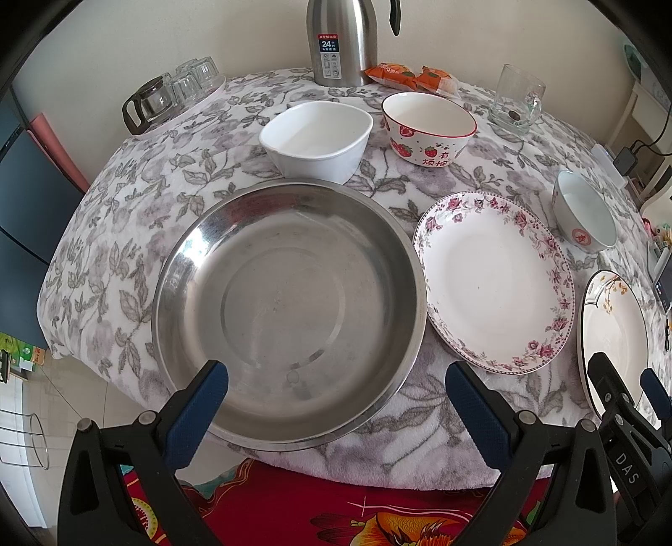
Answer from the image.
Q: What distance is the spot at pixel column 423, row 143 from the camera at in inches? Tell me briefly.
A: The depth is 8.9 inches.
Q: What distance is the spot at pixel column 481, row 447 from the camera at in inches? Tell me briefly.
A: The depth is 2.7 inches.
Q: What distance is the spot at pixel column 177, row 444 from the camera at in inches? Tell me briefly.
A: The depth is 2.3 inches.
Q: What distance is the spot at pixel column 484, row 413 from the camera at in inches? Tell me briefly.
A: The depth is 2.8 inches.
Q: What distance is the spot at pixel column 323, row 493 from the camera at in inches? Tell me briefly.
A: The depth is 6.1 inches.
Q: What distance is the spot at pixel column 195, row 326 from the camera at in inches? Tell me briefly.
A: The depth is 8.6 inches.
